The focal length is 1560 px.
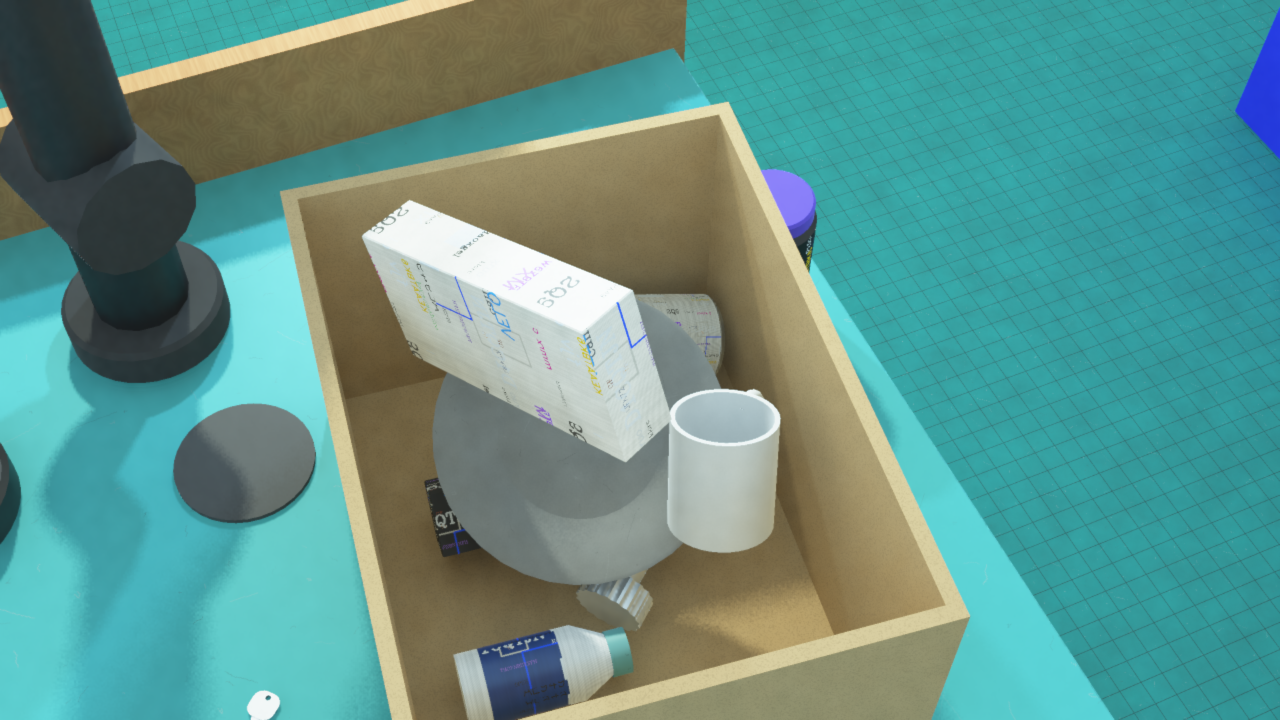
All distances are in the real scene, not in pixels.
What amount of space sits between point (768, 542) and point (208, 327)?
0.445m

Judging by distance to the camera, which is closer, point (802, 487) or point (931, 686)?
point (931, 686)

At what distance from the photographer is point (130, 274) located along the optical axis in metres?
1.109

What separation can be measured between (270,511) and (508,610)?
188mm

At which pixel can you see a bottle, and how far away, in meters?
(540, 671), 0.978 meters

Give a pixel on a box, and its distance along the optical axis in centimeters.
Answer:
[522, 327], 86.5 centimeters

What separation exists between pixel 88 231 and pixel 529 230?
29.1 centimetres

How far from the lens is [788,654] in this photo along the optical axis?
2.624 ft

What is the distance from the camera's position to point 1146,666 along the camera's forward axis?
6.087 ft

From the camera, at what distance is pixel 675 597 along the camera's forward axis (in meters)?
1.063

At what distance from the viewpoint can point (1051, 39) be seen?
2525 millimetres

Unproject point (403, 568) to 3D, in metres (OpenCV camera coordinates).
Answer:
(-0.163, 0.143, 1.074)

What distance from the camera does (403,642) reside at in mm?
1040

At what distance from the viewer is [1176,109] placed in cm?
243.0

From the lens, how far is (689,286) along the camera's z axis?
1173mm

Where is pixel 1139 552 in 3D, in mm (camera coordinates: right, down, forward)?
(624, 240, 1950)

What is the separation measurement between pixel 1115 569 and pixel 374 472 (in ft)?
3.742

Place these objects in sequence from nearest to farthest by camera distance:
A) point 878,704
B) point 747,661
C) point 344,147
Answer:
point 747,661 → point 878,704 → point 344,147

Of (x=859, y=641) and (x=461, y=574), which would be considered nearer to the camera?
(x=859, y=641)
